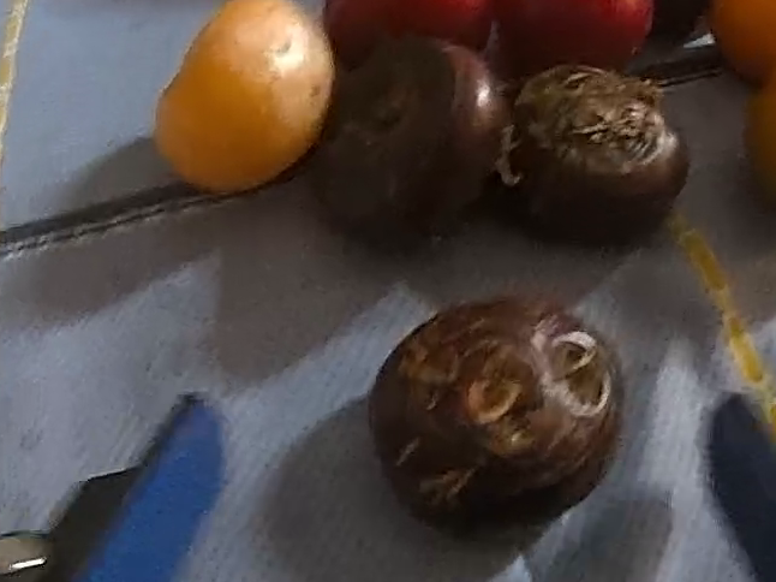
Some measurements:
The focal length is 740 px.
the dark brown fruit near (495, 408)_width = 41 millimeters.
